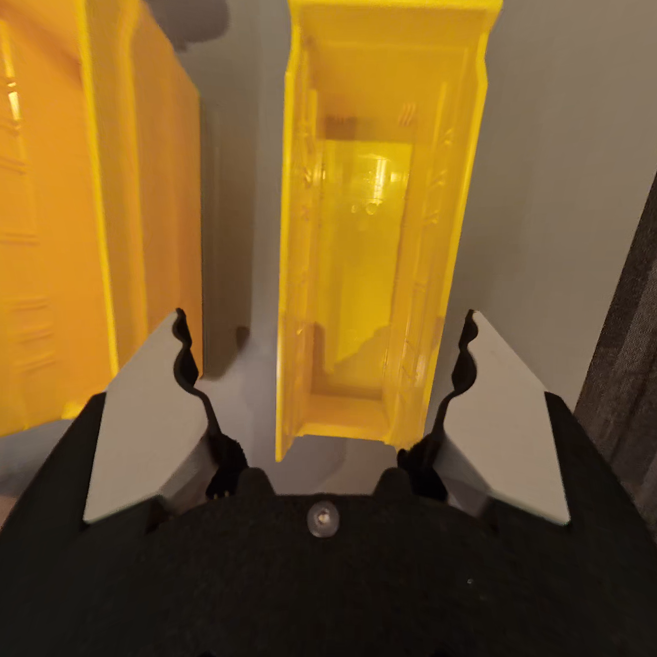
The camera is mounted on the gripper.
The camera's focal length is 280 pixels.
With the spot at pixel 304,48 set to zero depth, the spot at pixel 284,61 sits at 7.2 centimeters.
The narrow yellow bin near 373,231 has a depth from the camera of 25.7 centimeters.
distance from the spot at pixel 270,41 to the narrow yellow bin near 373,231 is roughly 17.4 centimeters
